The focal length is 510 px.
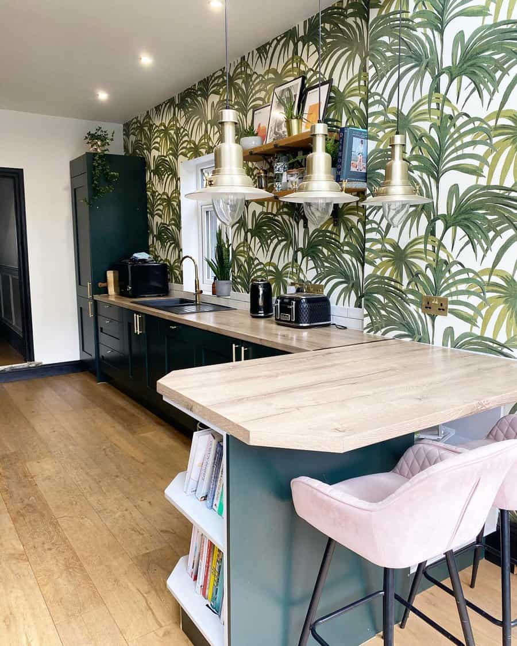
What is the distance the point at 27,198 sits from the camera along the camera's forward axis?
500 cm

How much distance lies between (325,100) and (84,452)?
2630mm

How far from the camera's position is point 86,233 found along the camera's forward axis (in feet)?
16.2

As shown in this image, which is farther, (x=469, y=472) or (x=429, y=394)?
(x=429, y=394)

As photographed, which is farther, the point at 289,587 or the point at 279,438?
the point at 289,587

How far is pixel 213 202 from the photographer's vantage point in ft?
5.75

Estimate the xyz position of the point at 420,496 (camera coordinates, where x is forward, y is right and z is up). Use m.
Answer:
(1.07, 0.34, -0.37)

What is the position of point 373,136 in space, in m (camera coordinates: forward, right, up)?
(2.53, 0.57, 0.93)

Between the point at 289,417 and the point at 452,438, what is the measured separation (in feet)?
3.72

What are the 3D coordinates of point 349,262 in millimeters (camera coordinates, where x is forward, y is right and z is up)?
(2883, 515, 341)

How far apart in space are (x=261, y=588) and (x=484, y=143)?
5.99 feet

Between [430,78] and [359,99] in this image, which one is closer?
[430,78]

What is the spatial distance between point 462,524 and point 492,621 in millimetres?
568

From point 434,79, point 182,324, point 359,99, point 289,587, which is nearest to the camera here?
point 289,587

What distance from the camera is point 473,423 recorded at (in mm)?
2094

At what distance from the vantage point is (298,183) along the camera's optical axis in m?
2.87

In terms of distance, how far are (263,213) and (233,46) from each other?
112 cm

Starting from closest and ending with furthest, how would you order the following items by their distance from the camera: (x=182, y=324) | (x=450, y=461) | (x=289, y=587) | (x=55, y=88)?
(x=450, y=461)
(x=289, y=587)
(x=182, y=324)
(x=55, y=88)

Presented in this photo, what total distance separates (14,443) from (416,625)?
280 centimetres

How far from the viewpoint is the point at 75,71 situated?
3801 millimetres

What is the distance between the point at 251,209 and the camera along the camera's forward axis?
12.0 ft

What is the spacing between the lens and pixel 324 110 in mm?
2932

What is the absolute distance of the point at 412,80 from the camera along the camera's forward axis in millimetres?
2305
